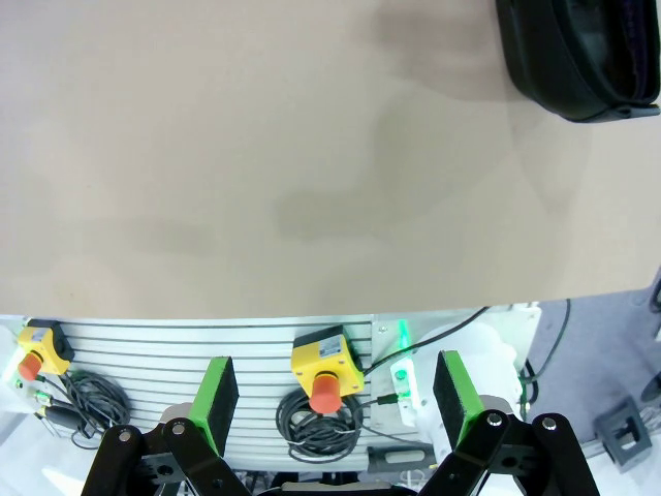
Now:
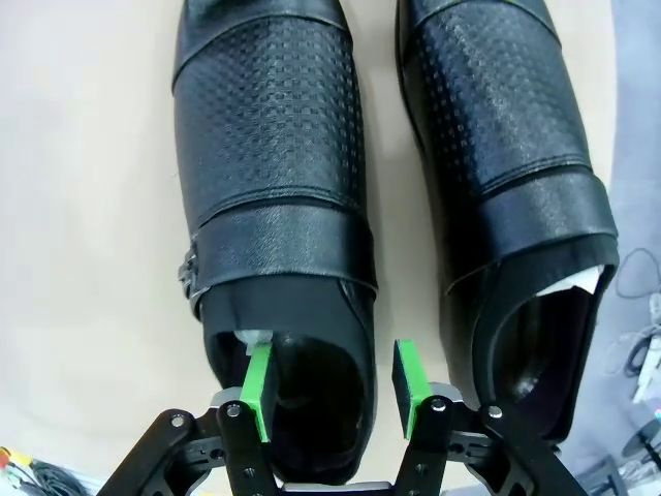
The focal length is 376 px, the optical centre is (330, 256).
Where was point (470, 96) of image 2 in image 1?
out of view
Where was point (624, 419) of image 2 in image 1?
[643, 359]
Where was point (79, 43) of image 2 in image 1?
out of view
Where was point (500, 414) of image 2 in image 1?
on the gripper
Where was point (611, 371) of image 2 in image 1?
[638, 302]
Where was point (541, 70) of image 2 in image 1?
out of view
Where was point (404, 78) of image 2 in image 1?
out of view
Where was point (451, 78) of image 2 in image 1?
out of view
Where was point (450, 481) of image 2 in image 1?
[611, 276]
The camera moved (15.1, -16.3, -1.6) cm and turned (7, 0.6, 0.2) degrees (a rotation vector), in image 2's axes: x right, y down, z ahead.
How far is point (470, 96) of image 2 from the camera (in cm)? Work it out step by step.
Same point in image 1: out of view, so can't triangulate
Estimated depth ≈ 12.9 cm
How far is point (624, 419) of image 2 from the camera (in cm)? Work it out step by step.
Same point in image 1: (643, 359)
Lens distortion: too large to triangulate
Estimated depth ≈ 160.2 cm
